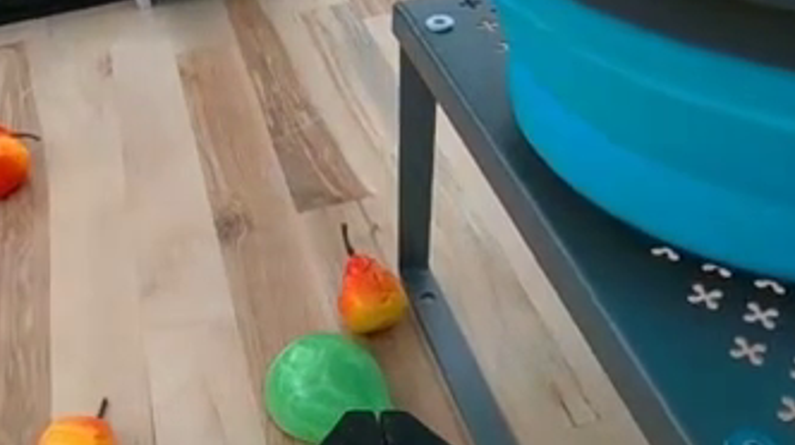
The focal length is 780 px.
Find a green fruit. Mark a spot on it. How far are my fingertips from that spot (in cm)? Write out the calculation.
Where the fingertips would meet: pixel (383, 444), depth ≈ 10.9 cm
Green fruit: pixel (322, 374), depth ≈ 31.3 cm
Forward = object depth − fingertip depth = 31.3 − 10.9 = 20.4 cm
Right of the fingertips ≈ -0.5 cm
Down from the fingertips ≈ 0.6 cm
Straight-line distance = √(forward² + right² + down²) = √(20.4² + (-0.5)² + 0.6²) = 20.4 cm
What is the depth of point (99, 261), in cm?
40.3
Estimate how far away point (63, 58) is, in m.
0.550
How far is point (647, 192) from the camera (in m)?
0.160
